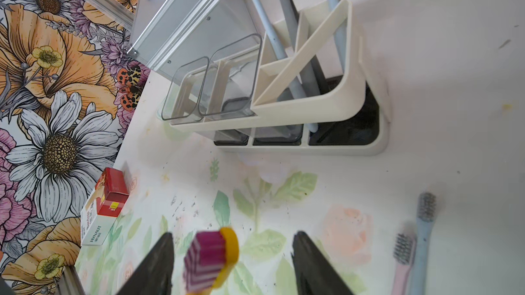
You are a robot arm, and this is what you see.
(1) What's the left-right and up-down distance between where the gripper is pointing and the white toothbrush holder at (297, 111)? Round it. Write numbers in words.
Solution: Right by five centimetres / up by two centimetres.
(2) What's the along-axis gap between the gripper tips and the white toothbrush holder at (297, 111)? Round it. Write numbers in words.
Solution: Eight centimetres.
